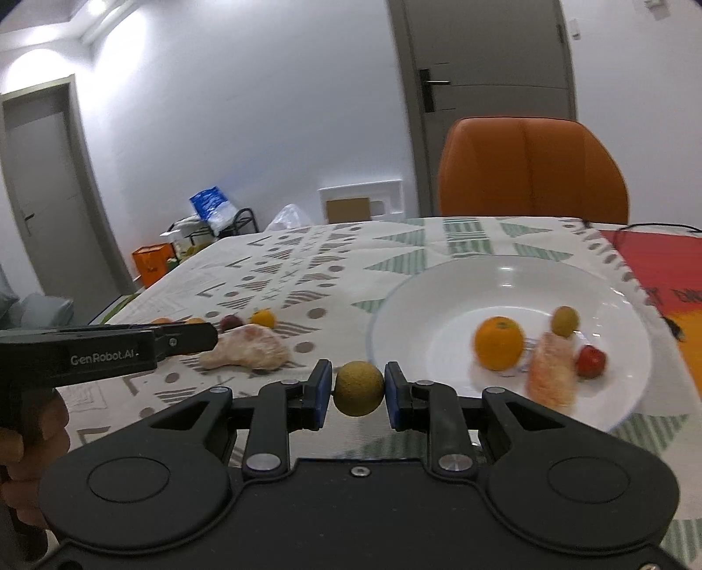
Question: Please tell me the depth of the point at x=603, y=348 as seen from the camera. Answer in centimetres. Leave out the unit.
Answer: 20

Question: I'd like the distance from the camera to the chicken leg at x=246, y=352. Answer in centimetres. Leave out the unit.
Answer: 28

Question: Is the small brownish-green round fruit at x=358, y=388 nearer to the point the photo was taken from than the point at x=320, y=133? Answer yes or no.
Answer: Yes.

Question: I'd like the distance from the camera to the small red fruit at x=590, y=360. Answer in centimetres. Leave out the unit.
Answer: 18

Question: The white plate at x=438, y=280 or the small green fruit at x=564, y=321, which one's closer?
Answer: small green fruit

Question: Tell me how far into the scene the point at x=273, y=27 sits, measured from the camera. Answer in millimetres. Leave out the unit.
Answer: 1349

